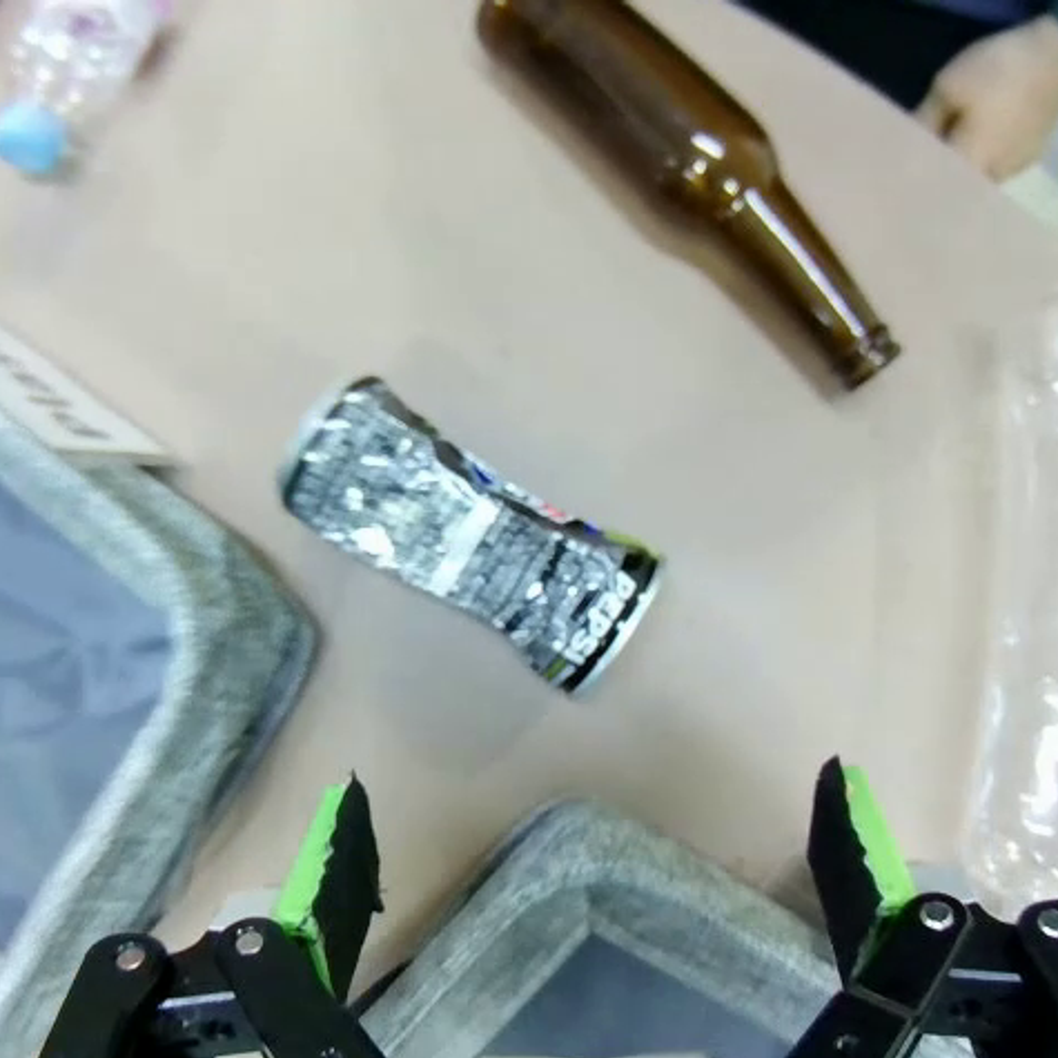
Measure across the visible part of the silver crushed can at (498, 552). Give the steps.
True size ≈ 10.6 cm
Endpoints: (301, 428), (629, 635)
Size in the image = √((629 − 301)² + (635 − 428)²) = 388 px
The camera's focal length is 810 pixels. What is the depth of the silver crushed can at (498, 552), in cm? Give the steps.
Depth = focal length × true size / size in the image = 810 × 10.6 / 388 = 22.1 cm
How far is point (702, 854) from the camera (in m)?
0.244
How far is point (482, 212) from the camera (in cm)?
27.4
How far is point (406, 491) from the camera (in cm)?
22.4
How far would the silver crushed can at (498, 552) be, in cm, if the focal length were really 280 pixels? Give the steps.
Depth = focal length × true size / size in the image = 280 × 10.6 / 388 = 7.6 cm
